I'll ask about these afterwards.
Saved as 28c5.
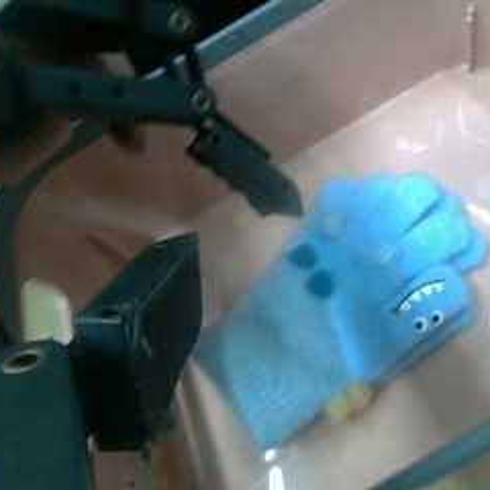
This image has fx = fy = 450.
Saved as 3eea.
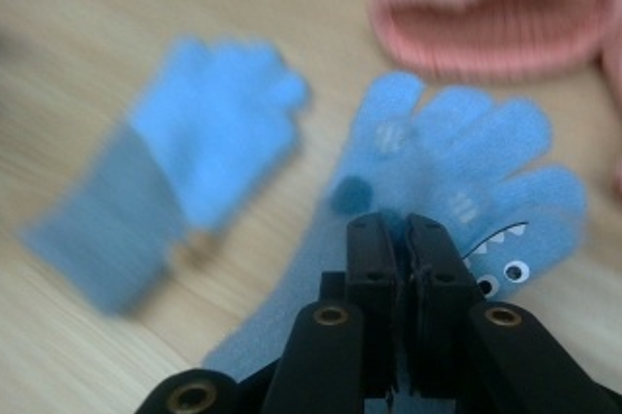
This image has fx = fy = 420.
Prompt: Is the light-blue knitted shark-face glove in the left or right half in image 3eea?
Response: Left.

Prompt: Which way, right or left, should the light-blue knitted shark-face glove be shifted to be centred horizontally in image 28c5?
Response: Left.

